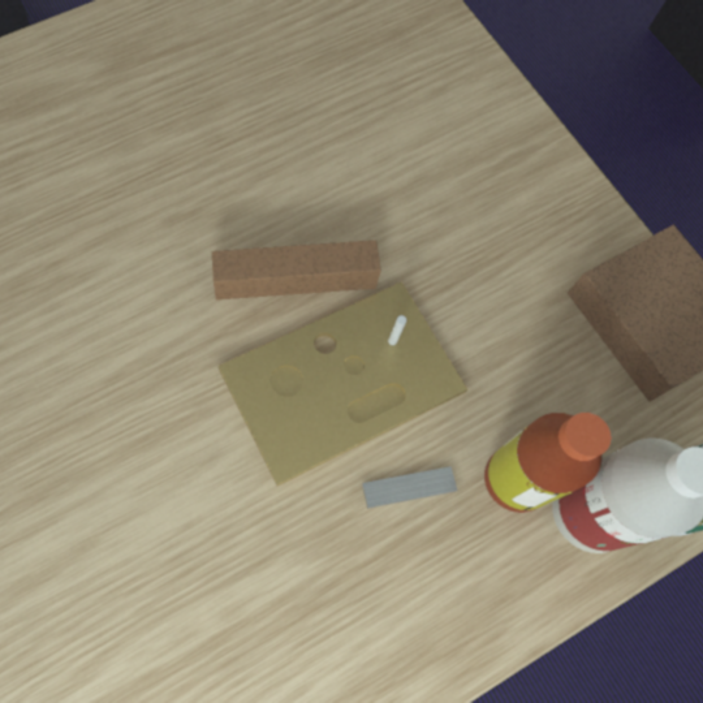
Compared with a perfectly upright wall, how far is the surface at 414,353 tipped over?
About 90°.
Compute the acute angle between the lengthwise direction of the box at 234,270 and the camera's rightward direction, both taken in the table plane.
About 7°.
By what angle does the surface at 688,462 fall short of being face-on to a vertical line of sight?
About 0°.
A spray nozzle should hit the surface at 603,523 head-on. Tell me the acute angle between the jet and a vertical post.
About 90°.
